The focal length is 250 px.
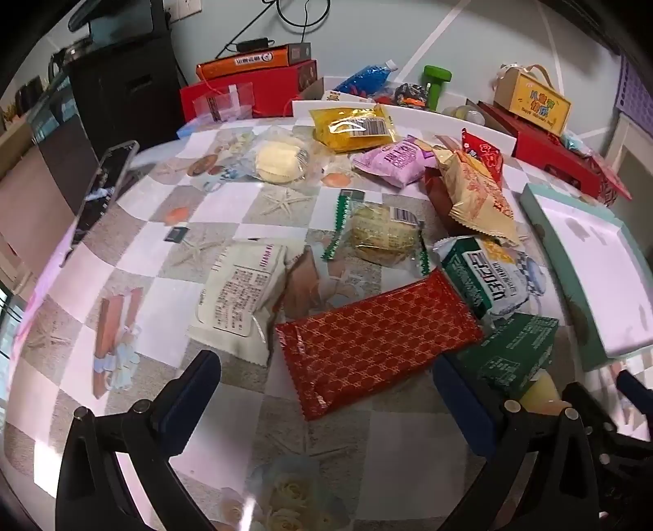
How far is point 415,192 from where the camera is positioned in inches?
9.39

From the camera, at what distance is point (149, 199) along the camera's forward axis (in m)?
0.238

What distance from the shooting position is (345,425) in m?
0.122

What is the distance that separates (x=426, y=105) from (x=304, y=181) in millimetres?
473

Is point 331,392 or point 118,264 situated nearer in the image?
point 331,392

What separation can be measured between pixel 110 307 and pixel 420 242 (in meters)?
0.272

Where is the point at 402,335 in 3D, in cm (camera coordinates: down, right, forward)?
(3.3, 4.6, 14.3)

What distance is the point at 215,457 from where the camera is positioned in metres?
0.108

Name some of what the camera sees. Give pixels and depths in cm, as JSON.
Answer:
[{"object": "red wafer pack", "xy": [375, 343], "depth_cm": 14.1}]

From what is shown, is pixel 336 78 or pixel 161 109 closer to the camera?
pixel 161 109

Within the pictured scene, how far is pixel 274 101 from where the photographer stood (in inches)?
16.85

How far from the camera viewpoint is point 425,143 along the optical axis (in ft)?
0.778

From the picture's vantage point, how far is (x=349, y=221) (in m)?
0.182

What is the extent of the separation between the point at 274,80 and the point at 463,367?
568 mm

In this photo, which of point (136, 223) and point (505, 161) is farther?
point (505, 161)

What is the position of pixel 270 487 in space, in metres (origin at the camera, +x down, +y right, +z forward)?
(0.113, -0.030, 0.100)

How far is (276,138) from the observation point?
0.221 meters

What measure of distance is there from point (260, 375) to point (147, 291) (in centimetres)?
12.5
